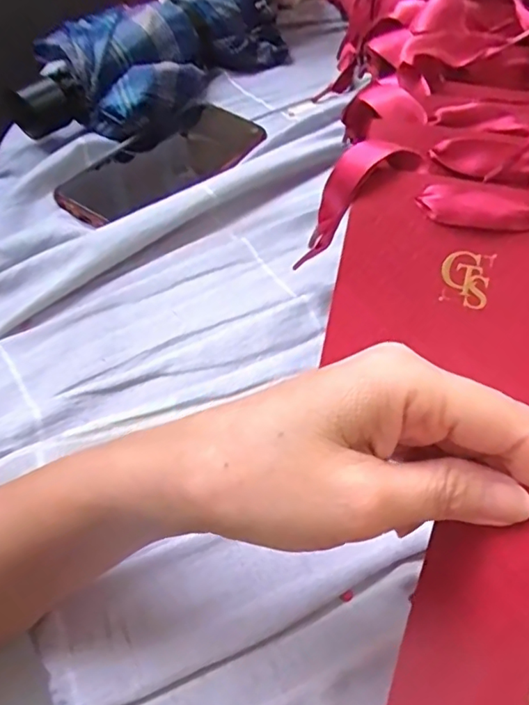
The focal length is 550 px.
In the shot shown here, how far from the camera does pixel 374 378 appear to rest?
15.0 cm

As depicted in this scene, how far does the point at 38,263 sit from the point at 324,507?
0.897ft

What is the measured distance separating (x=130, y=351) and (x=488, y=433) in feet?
0.755

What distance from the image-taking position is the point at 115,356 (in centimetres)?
32.7

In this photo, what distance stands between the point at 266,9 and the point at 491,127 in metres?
0.314

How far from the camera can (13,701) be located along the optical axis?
0.925 m

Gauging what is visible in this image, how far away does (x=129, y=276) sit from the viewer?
366 millimetres

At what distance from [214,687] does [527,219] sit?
0.905 ft

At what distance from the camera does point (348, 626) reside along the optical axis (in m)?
0.239

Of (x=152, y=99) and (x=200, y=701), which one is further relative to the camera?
(x=152, y=99)

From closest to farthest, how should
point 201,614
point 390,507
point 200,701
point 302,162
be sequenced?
point 390,507, point 200,701, point 201,614, point 302,162

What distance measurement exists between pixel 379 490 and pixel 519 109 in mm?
285

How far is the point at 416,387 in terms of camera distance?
14.9cm

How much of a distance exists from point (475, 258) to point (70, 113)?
330 millimetres

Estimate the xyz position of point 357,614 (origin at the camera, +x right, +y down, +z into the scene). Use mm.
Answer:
(42, 118, 242)

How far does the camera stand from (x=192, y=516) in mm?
154

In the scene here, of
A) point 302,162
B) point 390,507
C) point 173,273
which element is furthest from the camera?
point 302,162

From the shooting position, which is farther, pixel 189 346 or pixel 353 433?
pixel 189 346

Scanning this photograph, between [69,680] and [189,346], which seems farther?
[189,346]

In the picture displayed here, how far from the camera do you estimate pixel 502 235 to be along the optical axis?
0.968 feet

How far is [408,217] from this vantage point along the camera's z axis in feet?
0.985

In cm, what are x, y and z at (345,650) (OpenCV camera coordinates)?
(3.5, 13.0, 23.4)

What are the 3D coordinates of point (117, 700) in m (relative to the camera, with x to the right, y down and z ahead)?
(-0.059, 0.140, 0.220)
